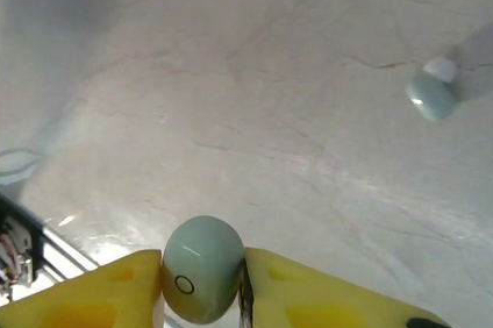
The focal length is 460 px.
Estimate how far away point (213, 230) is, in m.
0.083
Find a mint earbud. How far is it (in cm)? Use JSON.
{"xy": [202, 282], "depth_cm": 8.0}
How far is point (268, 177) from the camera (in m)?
0.273
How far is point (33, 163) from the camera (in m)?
0.456
